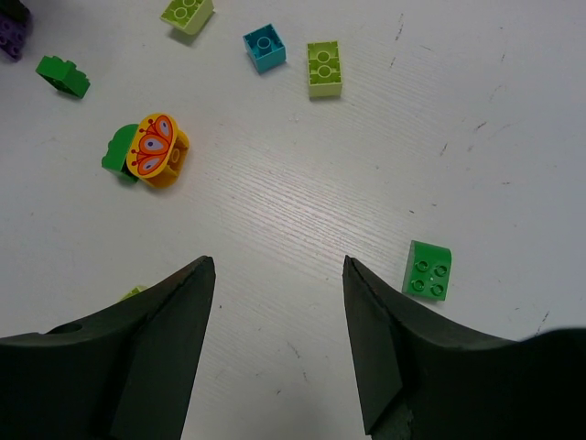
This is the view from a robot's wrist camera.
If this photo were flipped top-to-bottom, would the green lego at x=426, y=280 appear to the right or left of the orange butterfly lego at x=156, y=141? right
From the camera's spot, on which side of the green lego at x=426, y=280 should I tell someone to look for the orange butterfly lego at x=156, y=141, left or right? left
